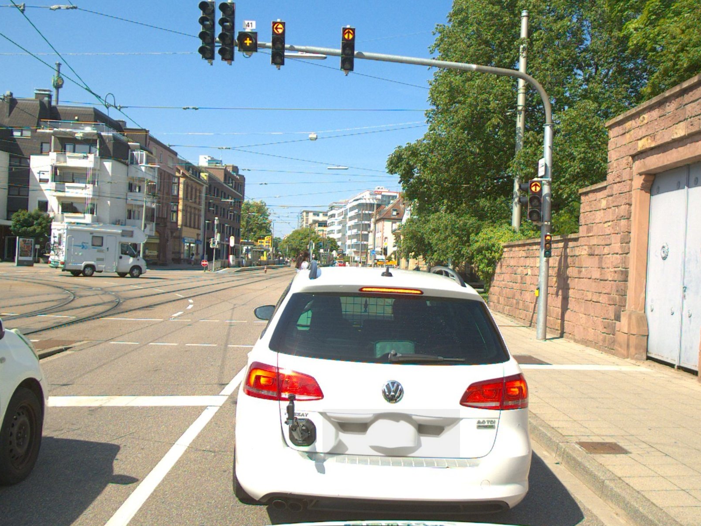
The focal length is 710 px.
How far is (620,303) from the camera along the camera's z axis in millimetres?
12047

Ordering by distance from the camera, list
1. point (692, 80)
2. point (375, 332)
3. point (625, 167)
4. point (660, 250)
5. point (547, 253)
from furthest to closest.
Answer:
point (547, 253), point (625, 167), point (660, 250), point (692, 80), point (375, 332)

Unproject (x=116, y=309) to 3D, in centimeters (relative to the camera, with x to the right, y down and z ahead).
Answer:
(-647, 122, 1972)

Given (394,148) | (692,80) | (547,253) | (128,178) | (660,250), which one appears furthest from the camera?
(128,178)

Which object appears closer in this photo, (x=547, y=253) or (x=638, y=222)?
(x=638, y=222)

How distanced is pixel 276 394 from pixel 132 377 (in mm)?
5708

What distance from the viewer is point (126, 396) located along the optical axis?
7.66 m

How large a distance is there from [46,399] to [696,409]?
6.02 m

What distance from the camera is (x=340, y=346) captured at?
3.69 meters

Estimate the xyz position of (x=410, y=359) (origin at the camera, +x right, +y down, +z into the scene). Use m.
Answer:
(0.31, 0.47, 3.61)

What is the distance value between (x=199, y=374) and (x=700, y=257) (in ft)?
23.3

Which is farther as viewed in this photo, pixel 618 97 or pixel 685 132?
pixel 618 97

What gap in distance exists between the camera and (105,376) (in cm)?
881

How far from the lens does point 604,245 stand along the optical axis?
12.9 m

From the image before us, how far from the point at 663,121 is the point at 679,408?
5.08m

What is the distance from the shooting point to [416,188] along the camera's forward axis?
2925 centimetres

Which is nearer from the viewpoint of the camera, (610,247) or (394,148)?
(610,247)

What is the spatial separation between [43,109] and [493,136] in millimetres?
60195

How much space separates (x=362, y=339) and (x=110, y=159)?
71.4 meters

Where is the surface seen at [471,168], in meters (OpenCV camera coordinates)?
(4.60, -3.43, 26.87)

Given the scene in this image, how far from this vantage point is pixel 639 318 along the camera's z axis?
1141cm

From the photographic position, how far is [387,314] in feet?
12.6

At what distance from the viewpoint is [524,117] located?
25.8 meters
